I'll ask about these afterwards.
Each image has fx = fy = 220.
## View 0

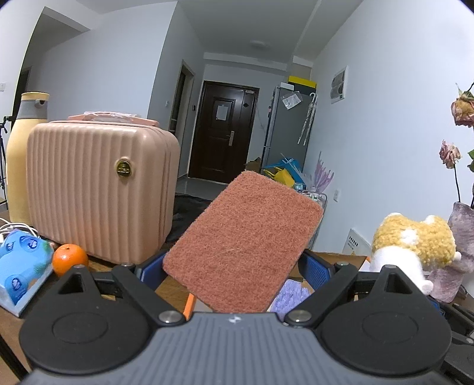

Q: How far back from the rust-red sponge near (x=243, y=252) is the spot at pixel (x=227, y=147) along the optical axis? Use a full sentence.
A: Depth-wise, the spot at pixel (x=227, y=147) exceeds the rust-red sponge near (x=243, y=252) by 4462 mm.
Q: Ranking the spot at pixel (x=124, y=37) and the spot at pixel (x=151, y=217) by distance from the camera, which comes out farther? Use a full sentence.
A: In terms of distance to the camera, between the spot at pixel (x=124, y=37) and the spot at pixel (x=151, y=217) the larger belongs to the spot at pixel (x=124, y=37).
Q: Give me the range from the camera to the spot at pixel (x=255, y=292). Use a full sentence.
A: In camera coordinates, the spot at pixel (x=255, y=292) has a depth of 110 mm.
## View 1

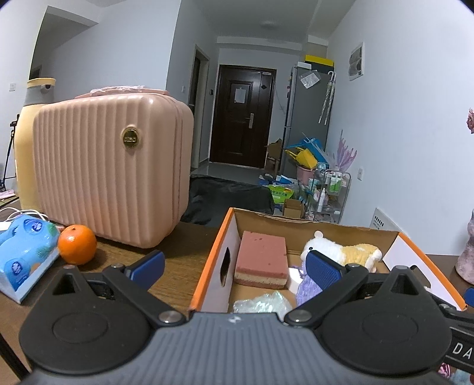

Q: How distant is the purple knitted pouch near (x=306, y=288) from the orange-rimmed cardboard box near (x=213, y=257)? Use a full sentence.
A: The Euclidean distance from the orange-rimmed cardboard box near (x=213, y=257) to the purple knitted pouch near (x=306, y=288) measures 126 mm.
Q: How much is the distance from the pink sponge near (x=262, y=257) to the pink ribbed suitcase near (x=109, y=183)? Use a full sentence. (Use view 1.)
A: Going straight from the pink sponge near (x=262, y=257) to the pink ribbed suitcase near (x=109, y=183) covers 241 mm.
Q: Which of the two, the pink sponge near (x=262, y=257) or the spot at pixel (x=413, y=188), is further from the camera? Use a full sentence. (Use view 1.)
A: Comparing the spot at pixel (x=413, y=188) and the pink sponge near (x=262, y=257), the more distant object is the spot at pixel (x=413, y=188).
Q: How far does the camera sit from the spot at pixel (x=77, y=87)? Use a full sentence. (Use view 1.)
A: As far as I can tell, the spot at pixel (x=77, y=87) is 2310 mm from the camera.
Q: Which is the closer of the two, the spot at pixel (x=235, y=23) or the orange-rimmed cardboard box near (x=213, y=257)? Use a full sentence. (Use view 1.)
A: Between the spot at pixel (x=235, y=23) and the orange-rimmed cardboard box near (x=213, y=257), the one closer to the camera is the orange-rimmed cardboard box near (x=213, y=257).
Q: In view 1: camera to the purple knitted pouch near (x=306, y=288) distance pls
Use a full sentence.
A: Relative to the camera, the purple knitted pouch near (x=306, y=288) sits at a depth of 251 mm.
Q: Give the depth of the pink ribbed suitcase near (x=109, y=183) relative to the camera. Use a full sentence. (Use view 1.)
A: From the lens, the pink ribbed suitcase near (x=109, y=183) is about 281 mm away.
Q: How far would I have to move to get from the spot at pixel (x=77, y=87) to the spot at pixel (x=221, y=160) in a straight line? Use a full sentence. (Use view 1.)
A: In the real scene, the spot at pixel (x=77, y=87) and the spot at pixel (x=221, y=160) are separated by 3236 mm, point to point.
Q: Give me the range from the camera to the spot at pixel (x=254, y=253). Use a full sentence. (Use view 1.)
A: The camera is separated from the spot at pixel (x=254, y=253) by 309 mm.
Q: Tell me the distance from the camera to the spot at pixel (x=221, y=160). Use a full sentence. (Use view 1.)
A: The estimated depth of the spot at pixel (x=221, y=160) from the camera is 4750 mm.
